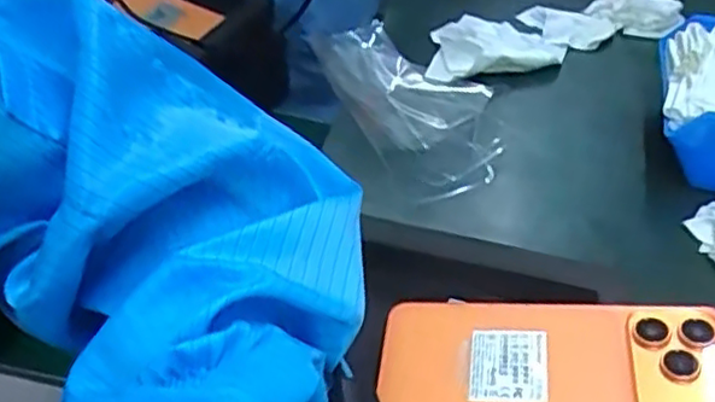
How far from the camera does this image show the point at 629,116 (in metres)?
0.550

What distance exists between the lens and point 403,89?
0.542m

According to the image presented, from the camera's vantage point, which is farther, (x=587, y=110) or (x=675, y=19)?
(x=675, y=19)

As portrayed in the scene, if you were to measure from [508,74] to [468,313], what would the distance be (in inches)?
9.81

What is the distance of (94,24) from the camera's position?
0.283m

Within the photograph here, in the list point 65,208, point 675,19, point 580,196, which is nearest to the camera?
point 65,208

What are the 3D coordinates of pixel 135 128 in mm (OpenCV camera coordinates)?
(-80, -26, 279)

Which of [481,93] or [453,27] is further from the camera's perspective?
[453,27]

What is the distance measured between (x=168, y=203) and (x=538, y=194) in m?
0.260

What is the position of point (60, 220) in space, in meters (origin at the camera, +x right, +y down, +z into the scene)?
(-0.101, 0.007, 0.264)

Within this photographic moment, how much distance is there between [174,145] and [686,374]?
0.242 metres

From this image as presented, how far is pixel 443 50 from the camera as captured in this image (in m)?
0.577

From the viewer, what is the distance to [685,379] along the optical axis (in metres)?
0.329

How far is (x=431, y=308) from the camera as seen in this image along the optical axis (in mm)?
382

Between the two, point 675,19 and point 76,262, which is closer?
point 76,262

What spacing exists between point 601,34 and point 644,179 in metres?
0.173

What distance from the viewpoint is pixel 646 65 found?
0.598m

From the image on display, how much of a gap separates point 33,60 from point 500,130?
32.3cm

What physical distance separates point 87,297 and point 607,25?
0.482 meters

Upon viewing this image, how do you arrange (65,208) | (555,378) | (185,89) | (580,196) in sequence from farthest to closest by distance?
(580,196) → (555,378) → (185,89) → (65,208)

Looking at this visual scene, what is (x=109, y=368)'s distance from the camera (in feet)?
0.881

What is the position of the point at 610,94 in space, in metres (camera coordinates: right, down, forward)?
(0.193, -0.081, 0.567)

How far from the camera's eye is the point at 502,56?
55.9 cm
